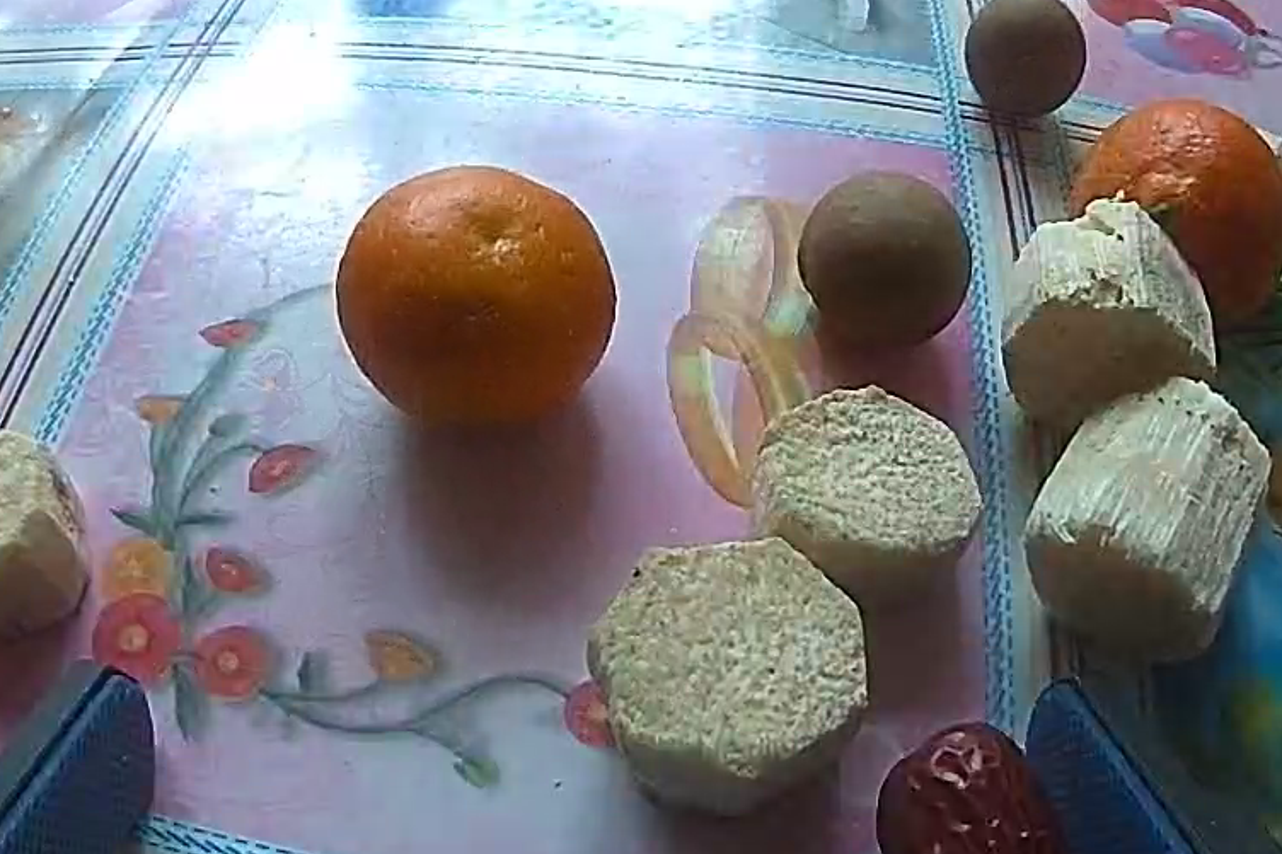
Q: Give your best guess for how wide the orange is. Report lengths in centimeters.
A: Just about 3 cm.
Q: How far off is the orange from whoever took this picture in centimeters?
A: Estimated at 12 cm.
